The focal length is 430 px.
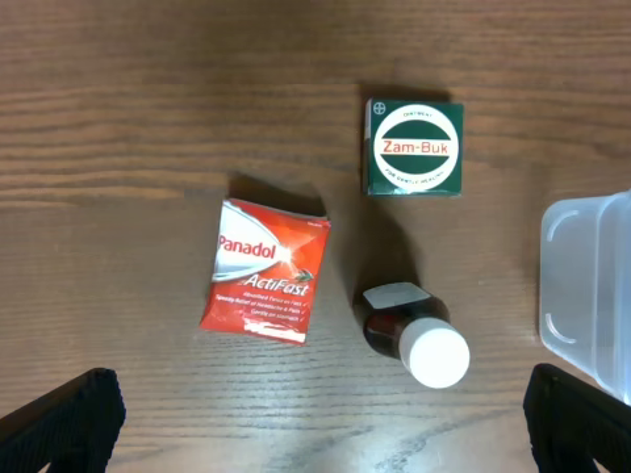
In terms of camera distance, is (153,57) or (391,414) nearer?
(153,57)

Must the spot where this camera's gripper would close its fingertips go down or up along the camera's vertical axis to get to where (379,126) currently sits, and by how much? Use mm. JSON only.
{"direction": "up", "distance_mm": 106}

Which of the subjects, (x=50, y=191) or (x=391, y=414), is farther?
(x=391, y=414)

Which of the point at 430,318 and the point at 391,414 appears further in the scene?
the point at 391,414

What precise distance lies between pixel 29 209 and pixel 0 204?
2.0 cm

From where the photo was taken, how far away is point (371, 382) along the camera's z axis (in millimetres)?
317

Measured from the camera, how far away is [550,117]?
1.022 feet

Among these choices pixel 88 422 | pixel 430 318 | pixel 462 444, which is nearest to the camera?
pixel 88 422

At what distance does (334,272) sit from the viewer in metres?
0.310

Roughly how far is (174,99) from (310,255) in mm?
146

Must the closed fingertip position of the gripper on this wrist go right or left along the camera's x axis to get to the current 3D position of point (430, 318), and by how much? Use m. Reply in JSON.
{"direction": "right", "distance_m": 0.058}

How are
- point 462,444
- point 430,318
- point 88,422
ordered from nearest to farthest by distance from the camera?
1. point 88,422
2. point 430,318
3. point 462,444

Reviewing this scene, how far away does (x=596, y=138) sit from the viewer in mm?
315

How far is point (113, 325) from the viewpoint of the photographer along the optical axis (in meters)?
0.304

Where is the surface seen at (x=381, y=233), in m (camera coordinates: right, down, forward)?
(0.048, -0.002, 0.310)

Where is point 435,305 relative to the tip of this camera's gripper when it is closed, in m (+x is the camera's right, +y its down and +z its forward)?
(0.071, 0.006, 0.151)

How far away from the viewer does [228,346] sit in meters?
0.310

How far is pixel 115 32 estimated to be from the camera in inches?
11.47

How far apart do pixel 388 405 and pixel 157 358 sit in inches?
6.84

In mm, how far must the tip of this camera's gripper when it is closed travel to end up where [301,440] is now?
251

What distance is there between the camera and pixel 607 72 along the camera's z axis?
0.312 m

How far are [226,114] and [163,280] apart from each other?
0.126 meters

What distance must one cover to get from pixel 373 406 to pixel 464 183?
0.178m

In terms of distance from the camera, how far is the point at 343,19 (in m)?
0.299

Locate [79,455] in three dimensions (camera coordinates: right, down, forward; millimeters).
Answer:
(-46, 42, 81)

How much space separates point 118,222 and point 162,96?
93mm

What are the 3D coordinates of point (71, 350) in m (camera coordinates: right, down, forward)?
(-0.175, 0.082, 0.303)
